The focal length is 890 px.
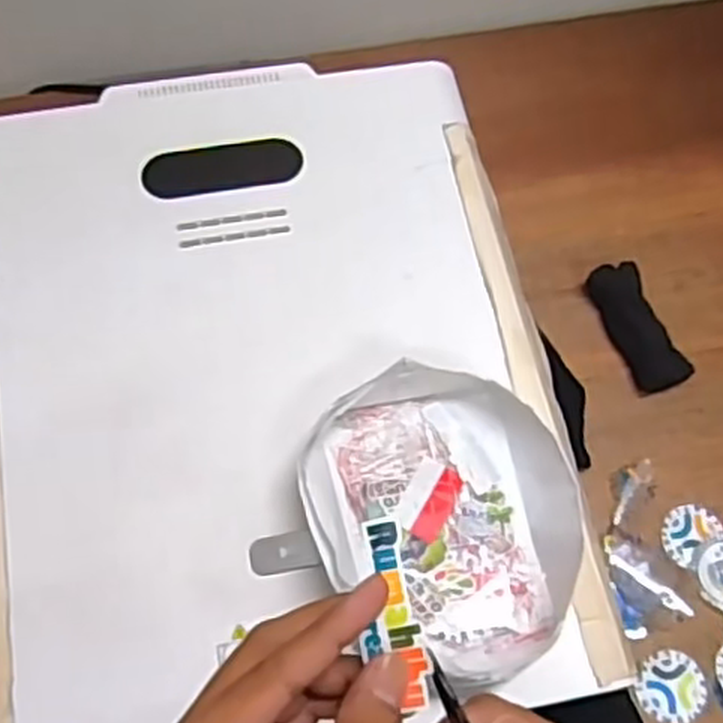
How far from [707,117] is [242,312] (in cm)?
66.0

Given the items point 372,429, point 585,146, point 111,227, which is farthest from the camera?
point 585,146

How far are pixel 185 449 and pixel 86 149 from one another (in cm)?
25.9

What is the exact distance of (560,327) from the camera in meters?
0.837

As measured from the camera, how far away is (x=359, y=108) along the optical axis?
2.335 ft

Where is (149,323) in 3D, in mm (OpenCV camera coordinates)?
(-151, -27, 634)

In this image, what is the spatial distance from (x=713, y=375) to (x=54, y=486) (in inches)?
22.42

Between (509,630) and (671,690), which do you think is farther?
(671,690)

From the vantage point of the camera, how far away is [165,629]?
1.808ft

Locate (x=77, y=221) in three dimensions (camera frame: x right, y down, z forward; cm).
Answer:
(-21.3, -10.5, 66.8)

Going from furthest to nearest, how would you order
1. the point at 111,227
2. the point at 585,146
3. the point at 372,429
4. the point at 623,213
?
the point at 585,146
the point at 623,213
the point at 111,227
the point at 372,429

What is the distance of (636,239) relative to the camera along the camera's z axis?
2.864 feet

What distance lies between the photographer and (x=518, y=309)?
0.654 m

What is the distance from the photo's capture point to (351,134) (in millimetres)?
705

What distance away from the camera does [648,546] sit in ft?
2.464

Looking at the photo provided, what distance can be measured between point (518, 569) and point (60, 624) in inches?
11.35

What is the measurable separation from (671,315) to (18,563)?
0.601 meters

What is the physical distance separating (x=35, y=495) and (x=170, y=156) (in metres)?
0.278

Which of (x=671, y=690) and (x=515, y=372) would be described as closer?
(x=515, y=372)

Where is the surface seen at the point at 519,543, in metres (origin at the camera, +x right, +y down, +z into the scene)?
(0.102, 0.118, 0.577)

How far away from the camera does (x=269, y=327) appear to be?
63.9cm

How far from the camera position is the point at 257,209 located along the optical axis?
2.228 feet
